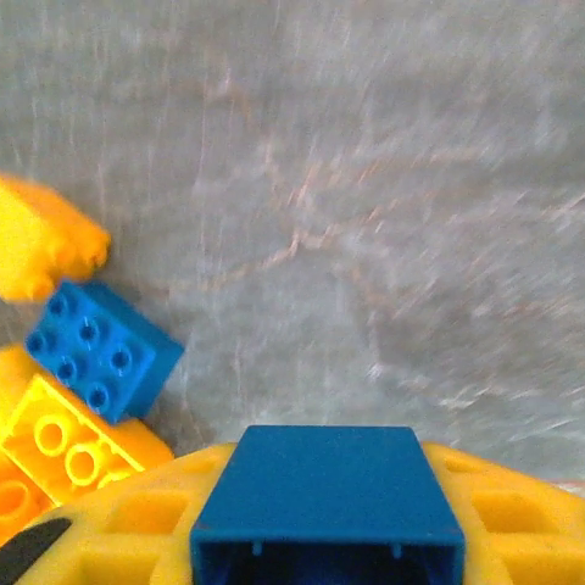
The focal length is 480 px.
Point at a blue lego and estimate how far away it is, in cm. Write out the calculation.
Pixel: (313, 505)
Edge pixels: (205, 505), (447, 505)
Apparent span = 447 - 205 = 242 px
Physical span ≈ 3.1 cm
Distance = focal length * physical span / apparent span = 480 * 3.1 / 242 = 6.1 cm
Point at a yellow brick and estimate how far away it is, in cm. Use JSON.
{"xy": [12, 230], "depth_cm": 16.3}
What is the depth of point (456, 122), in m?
0.16
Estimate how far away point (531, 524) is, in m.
0.06
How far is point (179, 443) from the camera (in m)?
0.18
